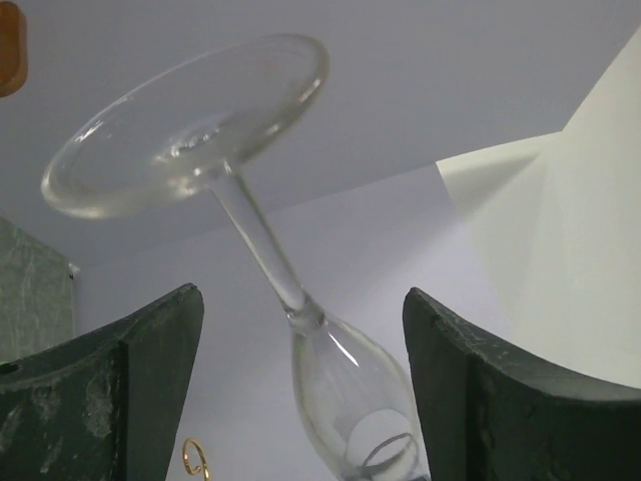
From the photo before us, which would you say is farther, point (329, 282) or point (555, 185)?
point (555, 185)

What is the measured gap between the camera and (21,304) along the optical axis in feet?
2.430

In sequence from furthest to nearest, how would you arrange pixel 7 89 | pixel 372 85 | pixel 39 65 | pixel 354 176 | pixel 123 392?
1. pixel 354 176
2. pixel 372 85
3. pixel 39 65
4. pixel 7 89
5. pixel 123 392

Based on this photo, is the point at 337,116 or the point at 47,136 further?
the point at 337,116

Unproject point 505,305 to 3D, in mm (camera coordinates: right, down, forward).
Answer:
(414, 145, 968)

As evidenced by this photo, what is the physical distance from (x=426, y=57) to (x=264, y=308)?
580 mm

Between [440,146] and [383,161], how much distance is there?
0.140 m

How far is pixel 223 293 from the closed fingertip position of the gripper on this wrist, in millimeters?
834

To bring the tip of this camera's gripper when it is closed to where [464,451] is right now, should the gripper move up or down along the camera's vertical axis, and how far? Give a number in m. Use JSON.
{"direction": "down", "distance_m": 0.024}

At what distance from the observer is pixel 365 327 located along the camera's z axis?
903mm

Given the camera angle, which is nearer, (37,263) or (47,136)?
(47,136)

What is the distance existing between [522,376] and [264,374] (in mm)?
849

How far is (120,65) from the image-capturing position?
0.581 metres

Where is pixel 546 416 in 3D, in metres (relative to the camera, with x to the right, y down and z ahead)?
(0.029, 0.023, 0.056)

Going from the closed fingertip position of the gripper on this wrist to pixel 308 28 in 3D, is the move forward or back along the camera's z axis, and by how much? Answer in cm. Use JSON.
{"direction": "forward", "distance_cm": 47.2}

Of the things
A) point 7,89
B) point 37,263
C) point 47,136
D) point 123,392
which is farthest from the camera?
point 37,263

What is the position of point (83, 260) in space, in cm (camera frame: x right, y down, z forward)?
(-53.4, 4.4, 96.7)

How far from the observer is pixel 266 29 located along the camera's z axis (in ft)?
1.981

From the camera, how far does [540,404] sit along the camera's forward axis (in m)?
0.057

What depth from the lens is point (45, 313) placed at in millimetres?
801

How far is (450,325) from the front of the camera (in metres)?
0.106

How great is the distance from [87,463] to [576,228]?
1.159 metres

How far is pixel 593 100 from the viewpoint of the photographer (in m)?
1.151

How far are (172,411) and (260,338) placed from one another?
2.640 feet

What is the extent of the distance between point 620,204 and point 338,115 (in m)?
0.755

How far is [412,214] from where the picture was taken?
39.48 inches

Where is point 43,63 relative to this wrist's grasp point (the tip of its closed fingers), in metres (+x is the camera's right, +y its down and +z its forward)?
(-0.346, -0.244, 0.396)
